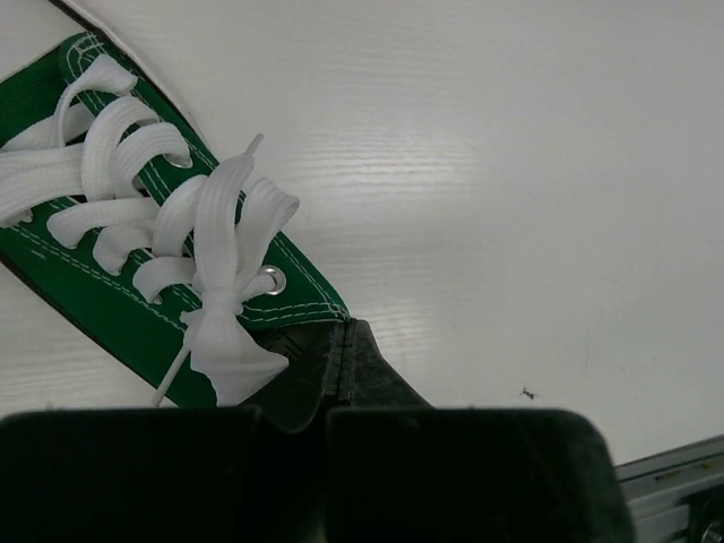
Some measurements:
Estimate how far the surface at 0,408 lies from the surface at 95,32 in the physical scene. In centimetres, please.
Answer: 16.4 cm
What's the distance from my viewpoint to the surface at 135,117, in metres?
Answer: 0.164 m
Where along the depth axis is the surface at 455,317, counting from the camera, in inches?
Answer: 10.3 in
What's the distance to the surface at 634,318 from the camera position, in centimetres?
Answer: 31.4 cm
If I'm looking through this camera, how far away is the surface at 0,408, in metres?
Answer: 0.187 m
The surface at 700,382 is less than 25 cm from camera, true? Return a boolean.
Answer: false
